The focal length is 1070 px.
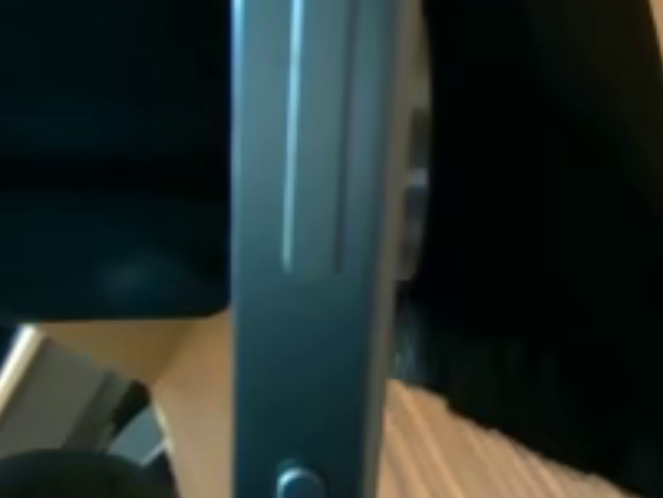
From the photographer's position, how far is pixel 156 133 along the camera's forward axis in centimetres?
13.4

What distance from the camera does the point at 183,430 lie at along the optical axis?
0.931 m

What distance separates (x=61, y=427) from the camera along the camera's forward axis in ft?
7.063

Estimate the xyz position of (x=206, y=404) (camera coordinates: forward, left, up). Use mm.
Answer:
(909, 107, -131)

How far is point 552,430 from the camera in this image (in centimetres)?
11.2

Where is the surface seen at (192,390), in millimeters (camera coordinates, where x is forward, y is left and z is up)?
(954, 124, -126)

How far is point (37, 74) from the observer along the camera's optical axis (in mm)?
127

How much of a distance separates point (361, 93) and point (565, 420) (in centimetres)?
6.2

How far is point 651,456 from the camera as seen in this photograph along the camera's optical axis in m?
0.097

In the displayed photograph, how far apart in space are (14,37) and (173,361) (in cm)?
92.5

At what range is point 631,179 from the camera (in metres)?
0.100

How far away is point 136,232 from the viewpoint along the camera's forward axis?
13.9 cm

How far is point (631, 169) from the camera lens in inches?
3.93

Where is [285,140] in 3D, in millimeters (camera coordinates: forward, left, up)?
(57, 3, 6)
